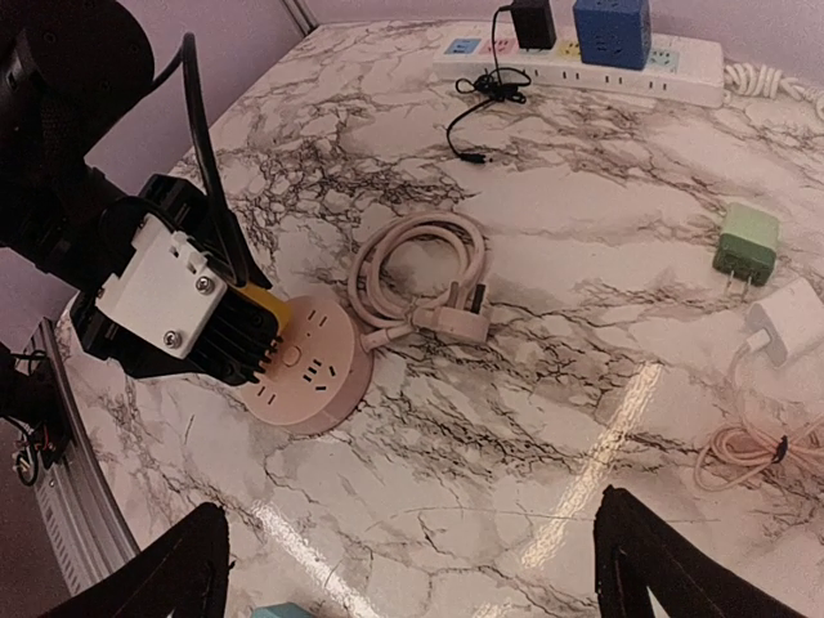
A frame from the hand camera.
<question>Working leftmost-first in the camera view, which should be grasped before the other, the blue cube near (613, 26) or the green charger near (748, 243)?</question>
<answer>The blue cube.</answer>
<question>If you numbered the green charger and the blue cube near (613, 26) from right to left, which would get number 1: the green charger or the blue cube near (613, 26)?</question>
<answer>The green charger.</answer>
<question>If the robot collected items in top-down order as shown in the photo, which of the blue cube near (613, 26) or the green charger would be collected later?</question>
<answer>The green charger.</answer>
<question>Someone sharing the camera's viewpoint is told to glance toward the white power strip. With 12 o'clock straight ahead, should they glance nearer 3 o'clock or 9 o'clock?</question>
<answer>3 o'clock.</answer>
